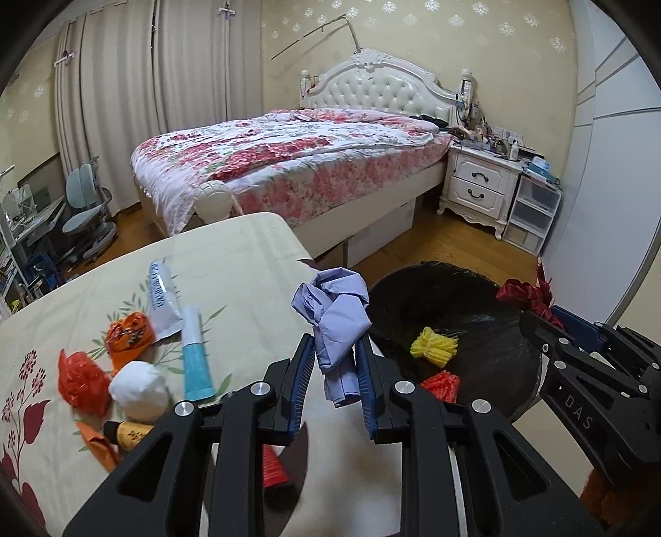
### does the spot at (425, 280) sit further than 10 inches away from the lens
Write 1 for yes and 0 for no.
1

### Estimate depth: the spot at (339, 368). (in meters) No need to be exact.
Estimated at 0.11 meters.

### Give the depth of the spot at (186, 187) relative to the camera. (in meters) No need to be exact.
0.54 meters.

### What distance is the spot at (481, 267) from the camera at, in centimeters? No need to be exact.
It's 130 centimeters away.

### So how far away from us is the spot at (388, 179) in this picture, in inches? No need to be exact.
Somewhere near 43 inches.

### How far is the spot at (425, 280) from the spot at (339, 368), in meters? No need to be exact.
About 0.33 meters.

